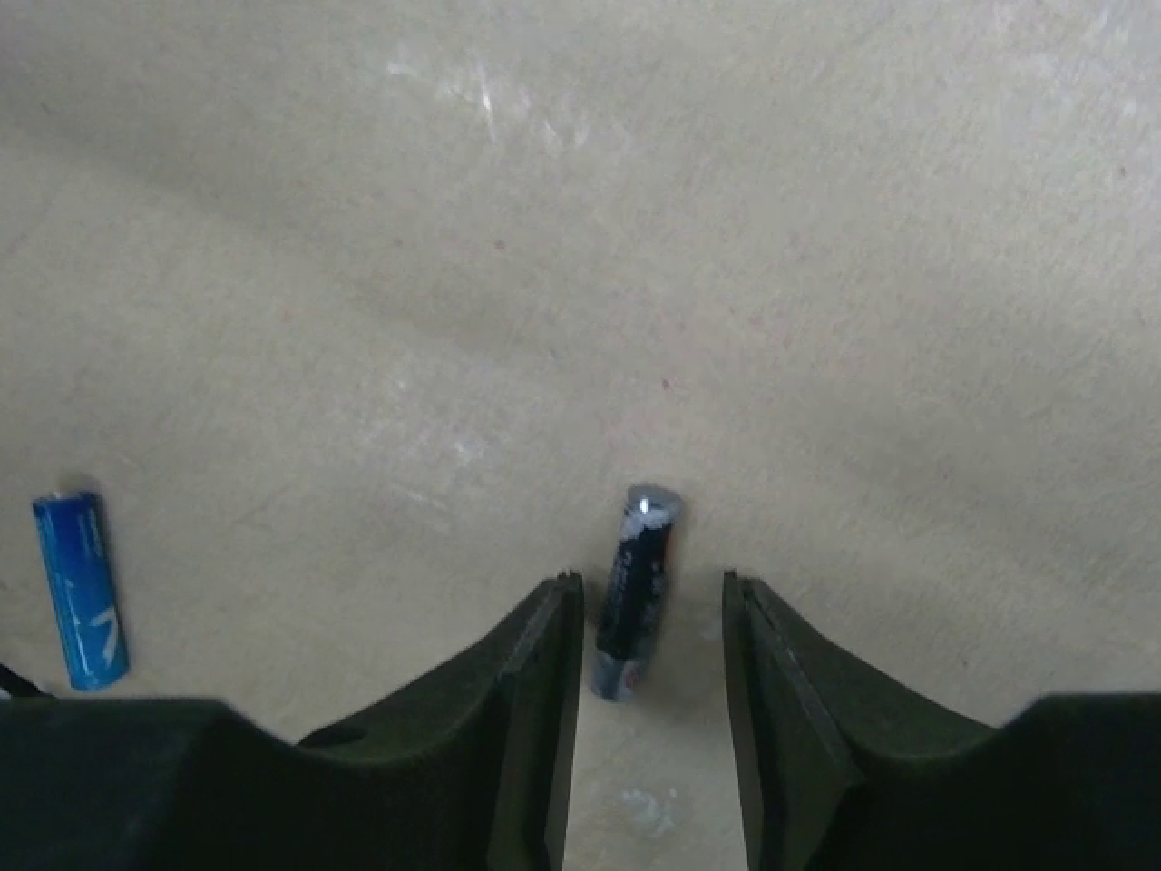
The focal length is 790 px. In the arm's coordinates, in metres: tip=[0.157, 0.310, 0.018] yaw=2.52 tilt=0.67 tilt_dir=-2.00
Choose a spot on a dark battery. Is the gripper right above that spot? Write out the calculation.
Dark battery: at (652, 508)
Going straight down, the gripper lands at: (654, 586)
Offset right in the image ≈ 0.000 m
Offset up in the image ≈ 0.015 m
Image right, in the arm's axes = (cos(yaw), sin(yaw)) = (cos(2.52), sin(2.52)) = (-0.813, 0.582)
Image up, in the arm's axes = (-sin(yaw), cos(yaw)) = (-0.582, -0.813)
Move = offset right * image right + offset up * image up = 0.000 * (-0.813, 0.582) + 0.015 * (-0.582, -0.813) = (-0.009, -0.012) m
Target = tip + move = (0.157, 0.310) + (-0.009, -0.012) = (0.148, 0.298) m
Length of the move = sqrt((-0.009)^2 + (-0.012)^2) = 0.015 m
Lined up (within 0.02 m)? 0.015 < 0.02, so yes
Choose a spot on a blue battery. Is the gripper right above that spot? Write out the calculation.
Blue battery: at (69, 525)
Going straight down, the gripper lands at: (654, 586)
Offset right in the image ≈ -0.122 m
Offset up in the image ≈ 0.007 m
Image right, in the arm's axes = (cos(yaw), sin(yaw)) = (cos(2.52), sin(2.52)) = (-0.813, 0.582)
Image up, in the arm's axes = (-sin(yaw), cos(yaw)) = (-0.582, -0.813)
Move = offset right * image right + offset up * image up = -0.122 * (-0.813, 0.582) + 0.007 * (-0.582, -0.813) = (0.095, -0.077) m
Target = tip + move = (0.157, 0.310) + (0.095, -0.077) = (0.252, 0.233) m
Length of the move = sqrt(0.095^2 + (-0.077)^2) = 0.122 m
Lined up (within 0.02 m)? 0.122 >= 0.02, so no
